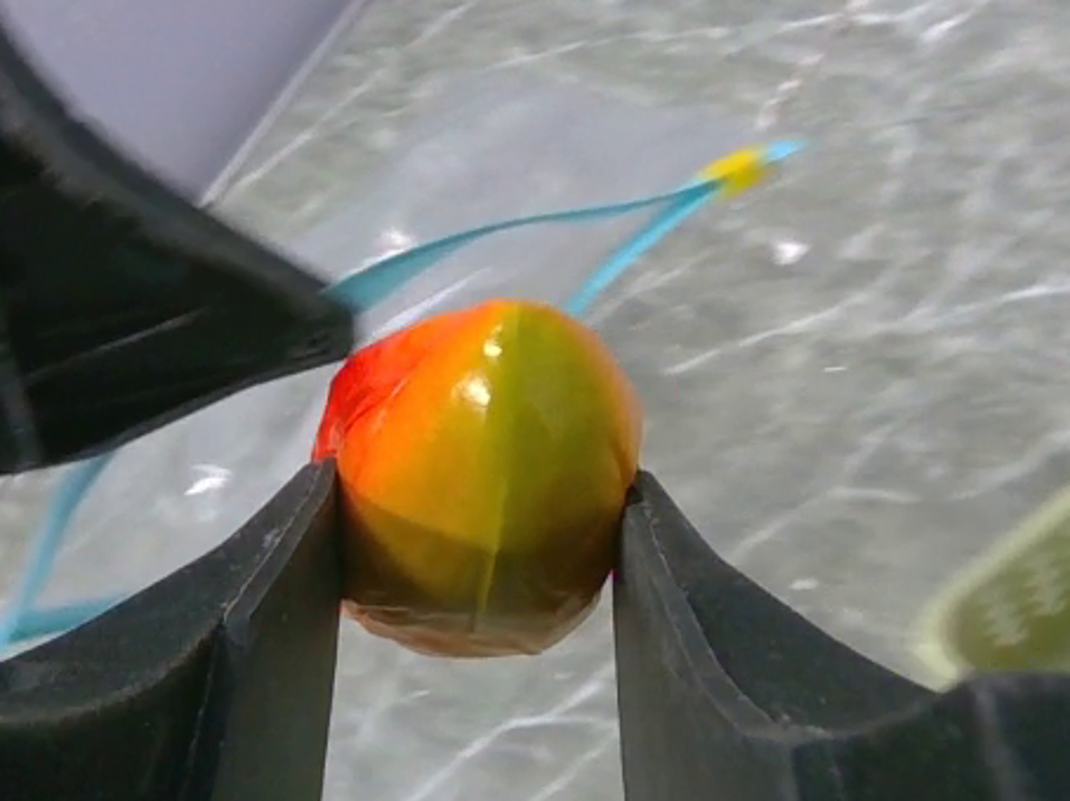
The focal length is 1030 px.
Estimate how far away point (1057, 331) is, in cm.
35.5
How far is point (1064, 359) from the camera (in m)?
0.350
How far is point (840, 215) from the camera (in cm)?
41.2
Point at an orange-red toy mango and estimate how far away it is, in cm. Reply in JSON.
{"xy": [479, 432], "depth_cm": 11.7}
